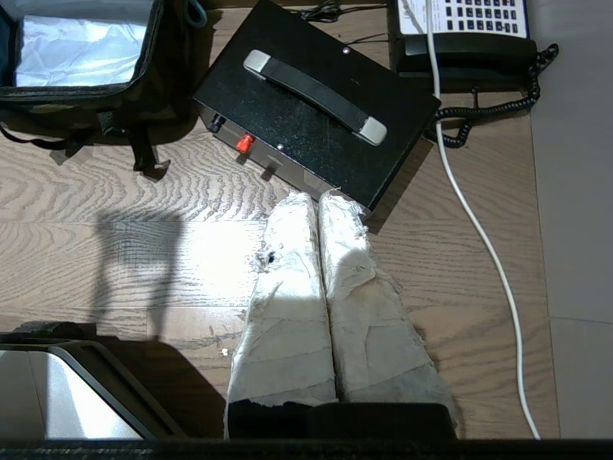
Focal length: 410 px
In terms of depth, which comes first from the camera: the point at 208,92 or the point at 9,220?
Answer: the point at 208,92
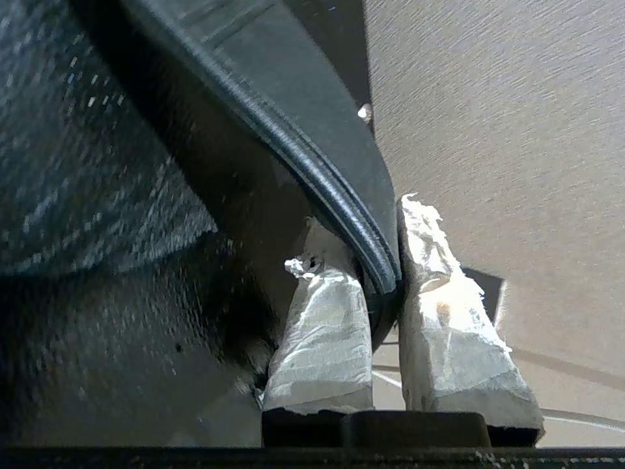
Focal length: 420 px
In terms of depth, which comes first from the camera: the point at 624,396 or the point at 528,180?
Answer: the point at 528,180
